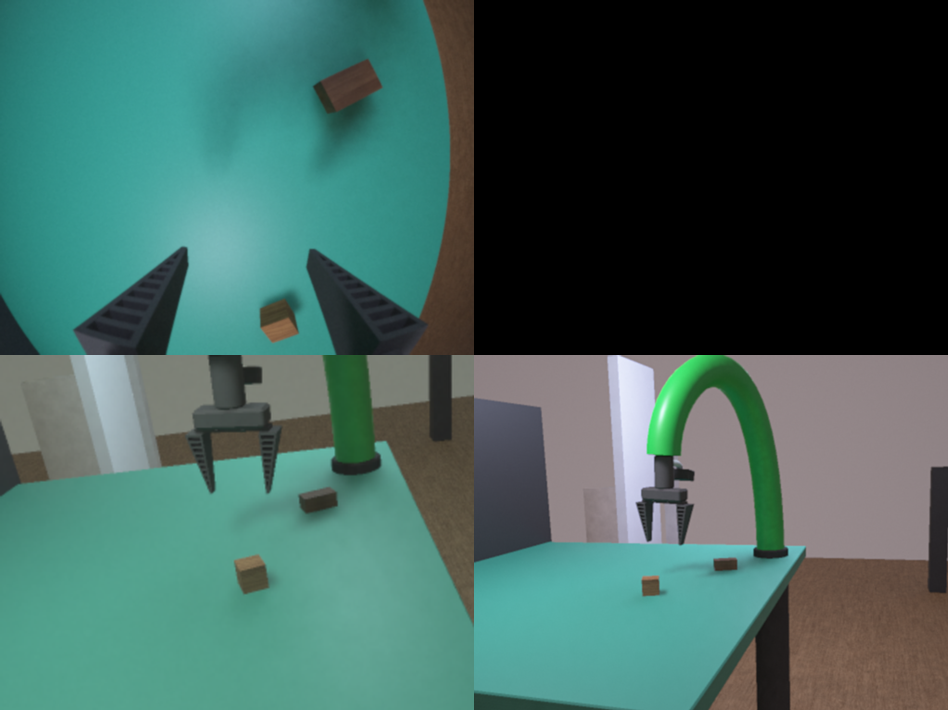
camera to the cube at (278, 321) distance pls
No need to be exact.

~203 mm

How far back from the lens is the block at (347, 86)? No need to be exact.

~165 mm

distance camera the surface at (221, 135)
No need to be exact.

~202 mm

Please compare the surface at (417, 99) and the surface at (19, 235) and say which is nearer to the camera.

the surface at (417, 99)

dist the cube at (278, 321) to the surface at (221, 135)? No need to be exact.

~191 mm

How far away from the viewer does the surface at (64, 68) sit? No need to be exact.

~194 mm

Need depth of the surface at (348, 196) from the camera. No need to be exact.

~207 mm

